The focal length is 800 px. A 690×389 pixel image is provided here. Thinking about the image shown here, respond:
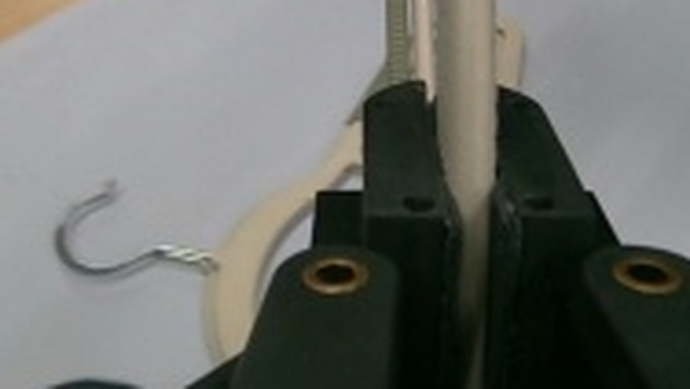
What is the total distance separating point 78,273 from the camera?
38.3cm

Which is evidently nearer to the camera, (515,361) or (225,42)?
(515,361)

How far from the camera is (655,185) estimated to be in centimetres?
42.0

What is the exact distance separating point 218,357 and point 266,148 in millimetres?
124

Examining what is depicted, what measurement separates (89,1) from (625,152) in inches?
13.58

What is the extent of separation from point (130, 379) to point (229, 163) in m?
0.125

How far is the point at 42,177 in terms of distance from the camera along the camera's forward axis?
418 mm

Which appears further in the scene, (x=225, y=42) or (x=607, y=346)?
(x=225, y=42)

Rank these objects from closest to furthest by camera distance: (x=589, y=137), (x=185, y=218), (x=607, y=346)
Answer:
1. (x=607, y=346)
2. (x=185, y=218)
3. (x=589, y=137)

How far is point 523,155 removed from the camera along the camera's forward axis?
8.8 centimetres

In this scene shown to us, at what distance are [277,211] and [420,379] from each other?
32.2 centimetres

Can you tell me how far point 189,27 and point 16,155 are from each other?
13.3 centimetres

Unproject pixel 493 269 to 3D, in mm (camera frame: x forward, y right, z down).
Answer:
(83, 15, 8)

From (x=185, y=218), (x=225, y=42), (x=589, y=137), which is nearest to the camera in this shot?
(x=185, y=218)

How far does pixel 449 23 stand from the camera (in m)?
0.082

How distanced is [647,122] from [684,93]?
1.51 inches

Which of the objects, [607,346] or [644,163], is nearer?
[607,346]

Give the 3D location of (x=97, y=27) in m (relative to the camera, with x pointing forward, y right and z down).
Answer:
(0.496, -0.156, -0.106)

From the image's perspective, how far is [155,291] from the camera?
1.240 feet

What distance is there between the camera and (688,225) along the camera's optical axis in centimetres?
40.3

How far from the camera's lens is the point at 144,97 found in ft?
1.496

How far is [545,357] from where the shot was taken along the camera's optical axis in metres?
0.081

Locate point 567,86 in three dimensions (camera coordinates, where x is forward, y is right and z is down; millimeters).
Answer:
(466, 132, -65)
